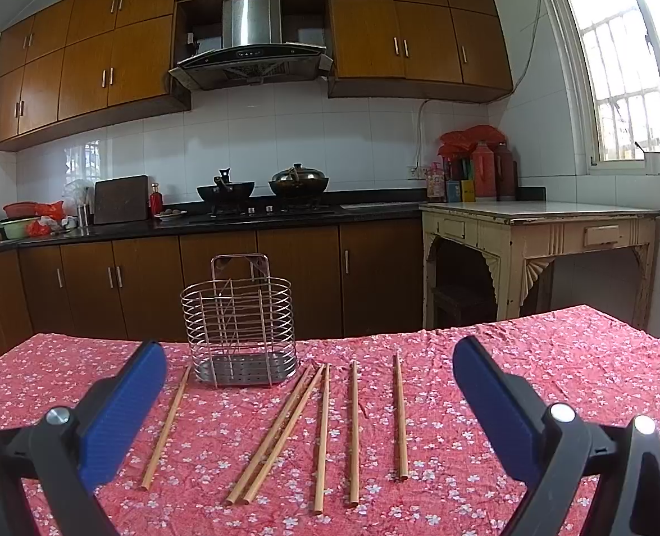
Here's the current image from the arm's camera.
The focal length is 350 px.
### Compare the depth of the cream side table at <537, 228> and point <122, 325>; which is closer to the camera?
the cream side table at <537, 228>

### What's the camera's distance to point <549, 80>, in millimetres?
1322 millimetres

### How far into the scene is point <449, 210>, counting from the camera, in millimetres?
1167 millimetres

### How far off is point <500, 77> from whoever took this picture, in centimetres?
162.8 centimetres

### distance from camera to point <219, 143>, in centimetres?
190.6 centimetres

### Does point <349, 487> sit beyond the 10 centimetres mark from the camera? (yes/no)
yes

